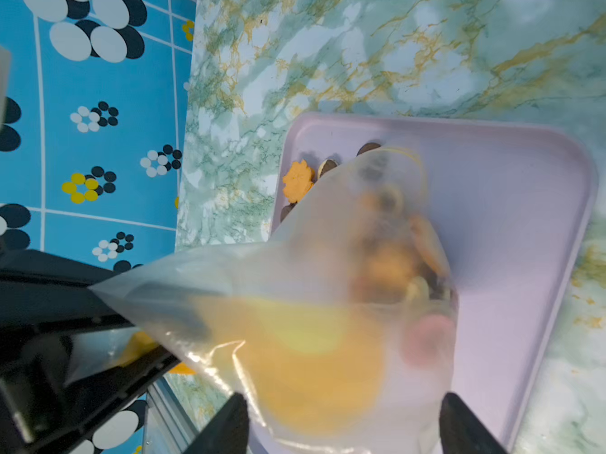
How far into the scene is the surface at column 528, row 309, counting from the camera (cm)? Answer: Its depth is about 17.1 cm.
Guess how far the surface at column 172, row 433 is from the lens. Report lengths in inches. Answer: About 22.9 in from the camera.
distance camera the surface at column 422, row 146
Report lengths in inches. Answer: About 9.0 in.
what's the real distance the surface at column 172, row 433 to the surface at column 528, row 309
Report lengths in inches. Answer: It's about 25.3 in.
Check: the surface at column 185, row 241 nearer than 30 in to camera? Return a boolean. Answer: true
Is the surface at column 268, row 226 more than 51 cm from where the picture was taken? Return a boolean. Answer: false
